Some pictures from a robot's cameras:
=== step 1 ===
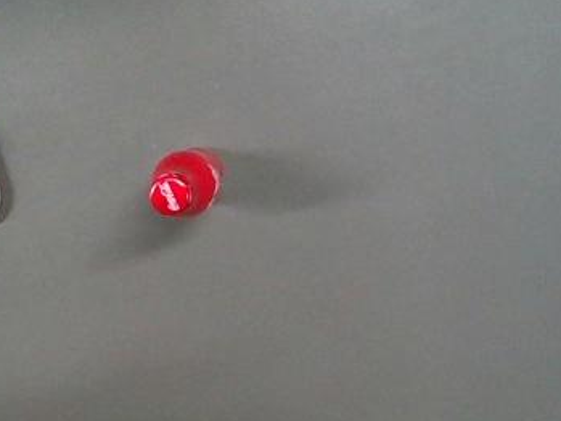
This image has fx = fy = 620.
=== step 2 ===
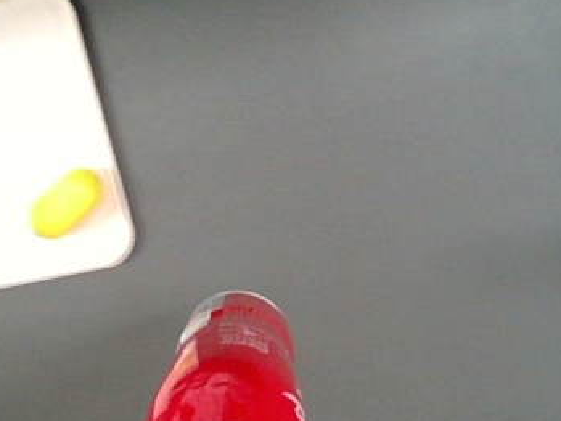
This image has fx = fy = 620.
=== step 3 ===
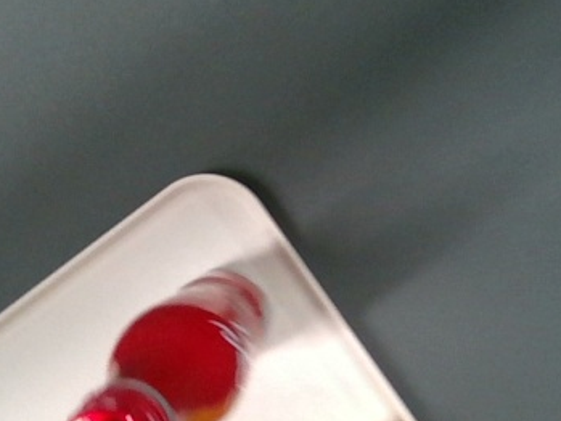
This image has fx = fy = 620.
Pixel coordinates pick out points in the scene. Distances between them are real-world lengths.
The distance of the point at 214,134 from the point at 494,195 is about 148 mm.
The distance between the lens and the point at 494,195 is 325 mm.
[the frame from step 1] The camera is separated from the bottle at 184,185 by 411 mm.
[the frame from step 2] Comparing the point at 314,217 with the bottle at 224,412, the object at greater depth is the point at 314,217.
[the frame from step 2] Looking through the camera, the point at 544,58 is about 568 mm away.
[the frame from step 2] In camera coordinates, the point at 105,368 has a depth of 619 mm.
